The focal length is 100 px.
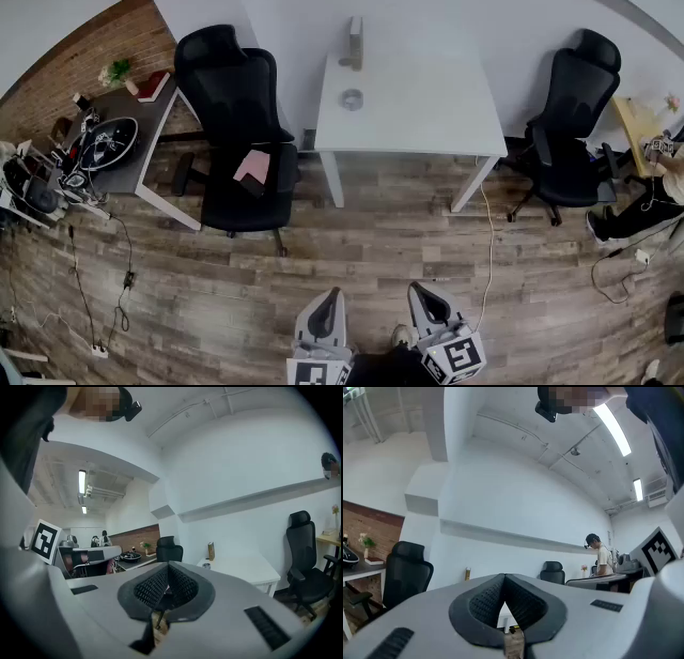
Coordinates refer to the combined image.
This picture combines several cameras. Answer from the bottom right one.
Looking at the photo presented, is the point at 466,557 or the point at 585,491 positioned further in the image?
the point at 585,491

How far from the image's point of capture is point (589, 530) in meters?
2.326

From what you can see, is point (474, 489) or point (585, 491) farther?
point (585, 491)

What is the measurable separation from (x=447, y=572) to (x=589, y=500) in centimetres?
413.8

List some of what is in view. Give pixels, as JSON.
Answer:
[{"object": "person", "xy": [600, 553]}]

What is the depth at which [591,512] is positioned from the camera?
2.715 meters

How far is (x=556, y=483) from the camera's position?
208.2 centimetres

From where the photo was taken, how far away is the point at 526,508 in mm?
1457

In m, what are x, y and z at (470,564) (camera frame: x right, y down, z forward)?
(-0.515, 0.516, 1.062)

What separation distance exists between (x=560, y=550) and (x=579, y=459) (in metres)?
2.030

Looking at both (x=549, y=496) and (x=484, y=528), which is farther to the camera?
(x=549, y=496)

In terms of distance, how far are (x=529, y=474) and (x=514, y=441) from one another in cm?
74.4

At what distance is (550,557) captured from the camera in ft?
5.370

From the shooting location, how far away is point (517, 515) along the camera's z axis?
134.4 centimetres

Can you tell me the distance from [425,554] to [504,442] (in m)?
2.210

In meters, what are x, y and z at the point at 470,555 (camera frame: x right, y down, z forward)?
(-0.526, 0.407, 1.086)

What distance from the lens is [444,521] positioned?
971 mm

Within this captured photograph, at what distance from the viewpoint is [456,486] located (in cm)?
105.0
